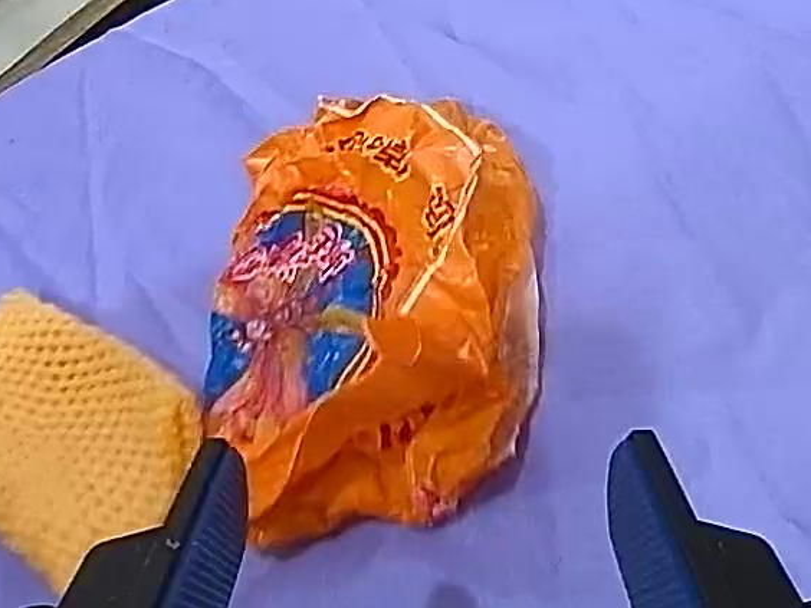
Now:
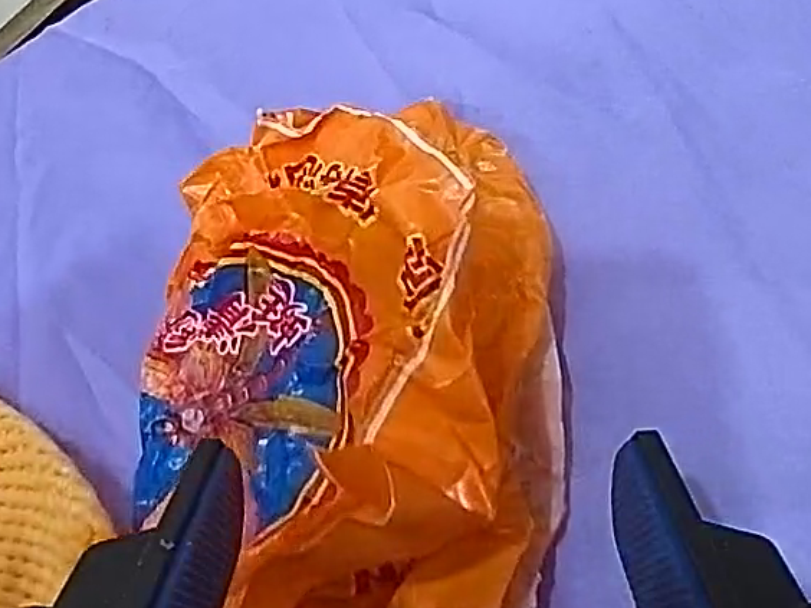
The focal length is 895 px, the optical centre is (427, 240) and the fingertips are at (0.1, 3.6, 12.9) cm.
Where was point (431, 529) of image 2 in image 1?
[443, 376]
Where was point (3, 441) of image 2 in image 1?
[88, 355]
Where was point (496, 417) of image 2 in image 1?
[492, 313]
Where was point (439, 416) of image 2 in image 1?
[450, 303]
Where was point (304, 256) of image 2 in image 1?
[350, 204]
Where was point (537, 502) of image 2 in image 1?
[517, 383]
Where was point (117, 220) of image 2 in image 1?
[182, 185]
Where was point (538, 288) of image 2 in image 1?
[525, 232]
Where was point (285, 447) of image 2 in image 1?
[331, 342]
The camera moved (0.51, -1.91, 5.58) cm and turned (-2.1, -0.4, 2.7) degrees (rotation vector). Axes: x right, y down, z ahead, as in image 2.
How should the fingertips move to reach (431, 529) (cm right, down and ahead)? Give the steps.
In image 1: (443, 376)
Lens distortion: small
Without the rotation = (443, 376) rotated by (2.1, 0.4, -2.7) degrees = (455, 342)
Parallax in y = 342 - 529 = -187 px
Pixels from centre = 342 - 240 = 102 px
Depth = (focal length · move down - pixels from centre · move ahead) / parallax = (895 · (-1.91) - 102 · 5.58) / (-187) = (-1709.45 - 569.16) / (-187) = -2278.61 / (-187) = 12.2 cm
Right of the camera ≈ 0.0 cm
Down from the camera ≈ 4.1 cm
From the fingertips = (right, down, depth) - fingertips = (0.0, 4.1, 12.2) - (0.1, 3.6, 12.9) = (-0.1, 0.5, -0.7) cm
Would closing now pinch that exact spot? yes
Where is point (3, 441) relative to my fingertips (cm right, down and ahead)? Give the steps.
In image 1: (88, 355)
Lens distortion: too large to triangulate
Estimated depth ≈ 18.9 cm
Right of the camera ≈ -9.9 cm
Down from the camera ≈ 4.7 cm
From the fingertips = (right, down, depth) - fingertips = (-9.9, 4.7, 18.9) - (0.1, 3.6, 12.9) = (-10.0, 1.1, 6.0) cm
Would closing now pinch that exact spot? no
